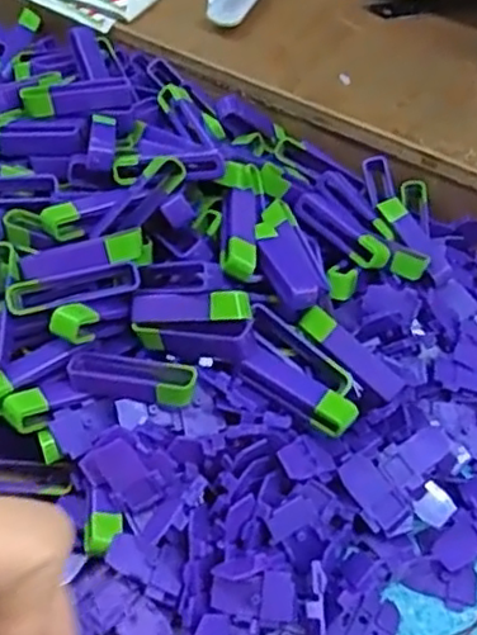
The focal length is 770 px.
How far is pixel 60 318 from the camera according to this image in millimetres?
275

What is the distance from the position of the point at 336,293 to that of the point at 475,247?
0.088 metres

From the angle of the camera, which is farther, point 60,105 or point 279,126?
point 279,126

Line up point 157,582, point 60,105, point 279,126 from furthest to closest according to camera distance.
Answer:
1. point 279,126
2. point 60,105
3. point 157,582

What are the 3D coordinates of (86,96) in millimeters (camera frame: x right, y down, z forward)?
(-67, -97, 339)

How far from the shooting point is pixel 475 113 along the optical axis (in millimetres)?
360

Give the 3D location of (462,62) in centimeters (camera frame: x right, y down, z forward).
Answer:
(11.6, -13.3, 38.8)

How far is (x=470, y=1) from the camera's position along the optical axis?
43.3 centimetres

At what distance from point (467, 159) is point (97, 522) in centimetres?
22.0

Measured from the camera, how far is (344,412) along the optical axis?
270 millimetres

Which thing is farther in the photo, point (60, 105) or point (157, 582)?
point (60, 105)

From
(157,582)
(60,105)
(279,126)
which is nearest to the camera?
(157,582)

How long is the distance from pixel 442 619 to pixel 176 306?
0.146m

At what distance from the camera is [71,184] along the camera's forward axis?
1.059ft

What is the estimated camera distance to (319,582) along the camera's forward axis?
26.0 cm

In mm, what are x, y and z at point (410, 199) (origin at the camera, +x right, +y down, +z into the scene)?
(82, -57, 363)

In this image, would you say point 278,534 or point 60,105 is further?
point 60,105

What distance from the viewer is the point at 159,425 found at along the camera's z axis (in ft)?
0.904

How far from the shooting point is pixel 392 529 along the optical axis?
0.912 feet

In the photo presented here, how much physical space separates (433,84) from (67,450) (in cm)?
24.2

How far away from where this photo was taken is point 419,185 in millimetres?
359

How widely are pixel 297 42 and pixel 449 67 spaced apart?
0.264 feet

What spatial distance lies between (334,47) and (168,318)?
0.198m
